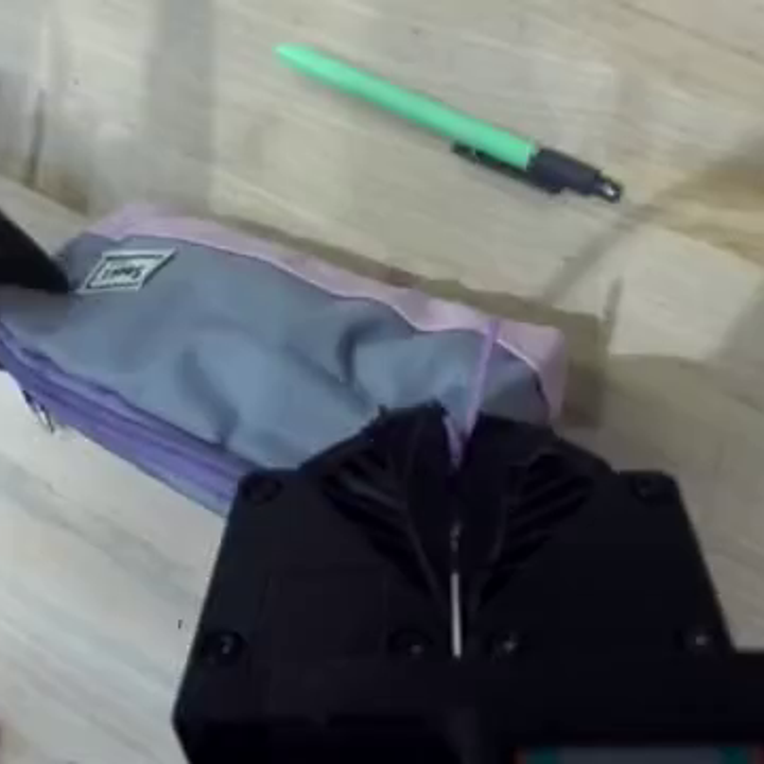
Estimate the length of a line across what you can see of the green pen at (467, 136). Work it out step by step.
Actual size ≈ 14.3 cm
Edge pixels: (283, 59), (618, 199)
Size in pixels = sqrt((618 - 283)^2 + (199 - 59)^2) = 363 px
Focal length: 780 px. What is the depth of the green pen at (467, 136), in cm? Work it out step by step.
Distance = focal length * actual size / size in pixels = 780 * 14.3 / 363 = 30.7 cm
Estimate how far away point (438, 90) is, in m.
0.293
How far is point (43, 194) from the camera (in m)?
0.363
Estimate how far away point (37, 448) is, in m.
0.391
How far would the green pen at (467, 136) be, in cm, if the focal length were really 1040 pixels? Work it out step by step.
Distance = focal length * actual size / size in pixels = 1040 * 14.3 / 363 = 41.0 cm
